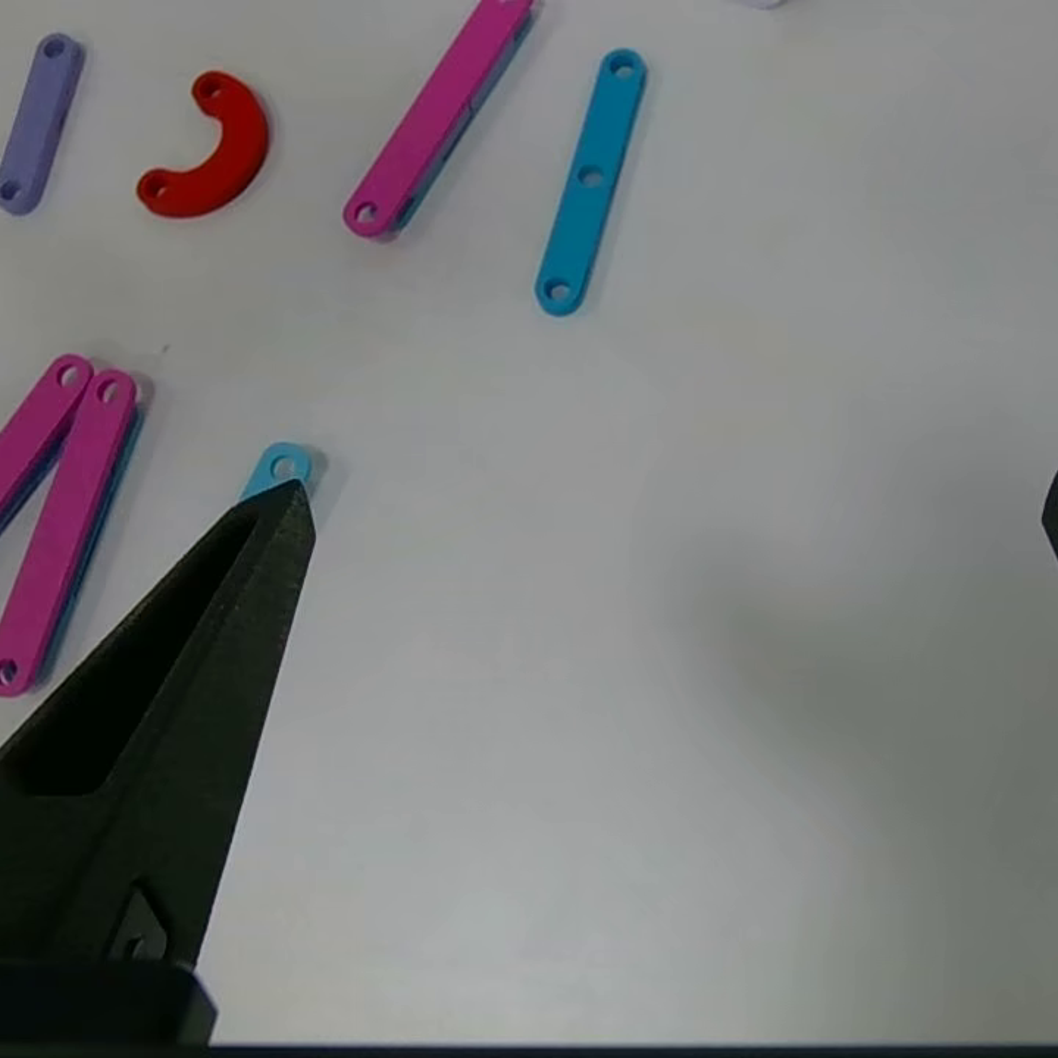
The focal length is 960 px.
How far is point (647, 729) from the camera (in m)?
0.324
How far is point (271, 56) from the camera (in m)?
0.416
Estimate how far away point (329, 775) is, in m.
0.333
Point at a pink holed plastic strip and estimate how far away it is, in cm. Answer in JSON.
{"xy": [106, 409], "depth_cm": 36.8}
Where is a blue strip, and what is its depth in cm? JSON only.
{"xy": [576, 237], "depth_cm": 36.6}
